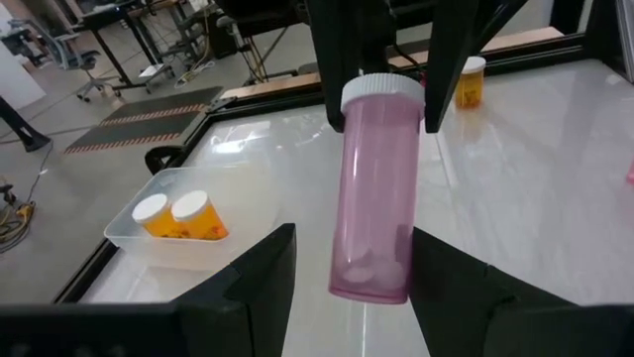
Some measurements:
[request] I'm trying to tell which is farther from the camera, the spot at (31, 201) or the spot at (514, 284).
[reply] The spot at (31, 201) is the farther one.
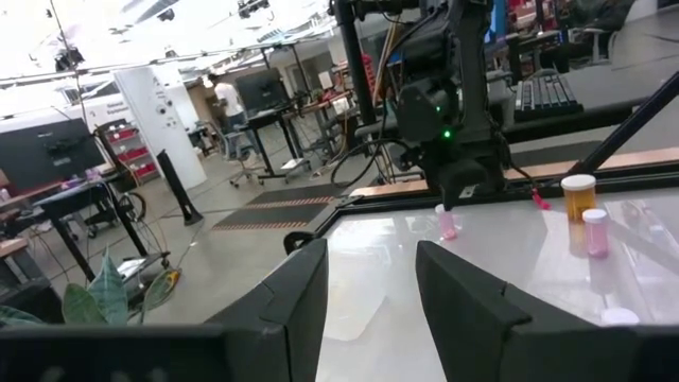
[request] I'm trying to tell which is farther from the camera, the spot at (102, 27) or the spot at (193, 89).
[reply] The spot at (193, 89) is the farther one.
